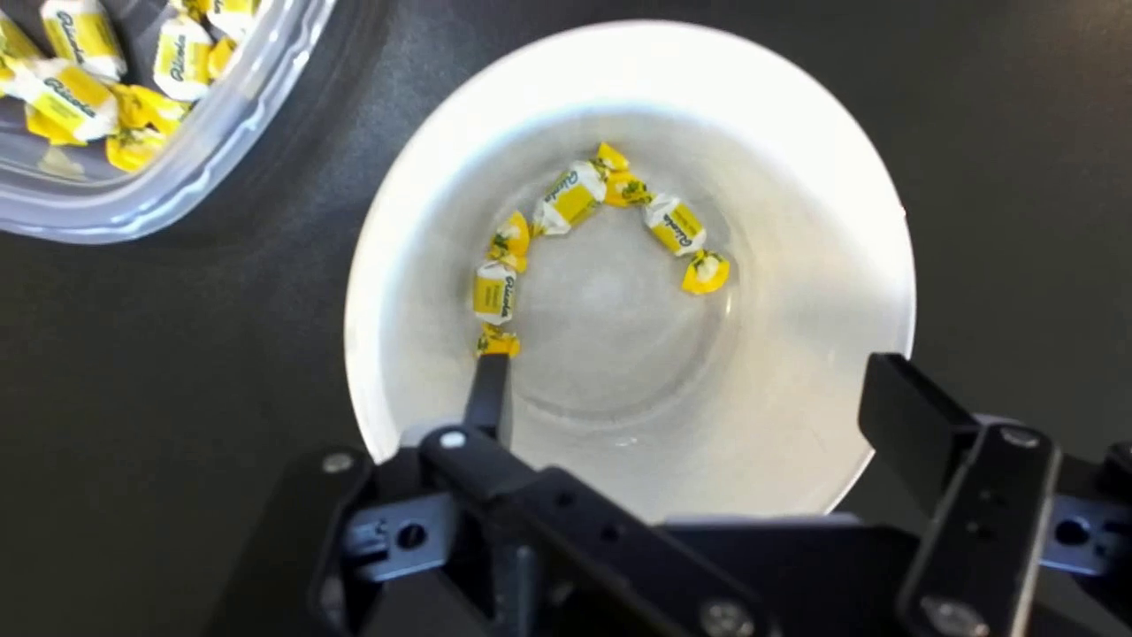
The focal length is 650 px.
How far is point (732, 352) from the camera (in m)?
0.25
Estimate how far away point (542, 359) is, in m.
0.24
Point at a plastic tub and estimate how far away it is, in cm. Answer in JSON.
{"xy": [72, 202], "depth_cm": 17.3}
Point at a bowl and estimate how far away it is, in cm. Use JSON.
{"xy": [685, 395], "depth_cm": 24.9}
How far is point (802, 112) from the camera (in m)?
0.19
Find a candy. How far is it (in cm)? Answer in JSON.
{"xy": [92, 45], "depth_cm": 19.9}
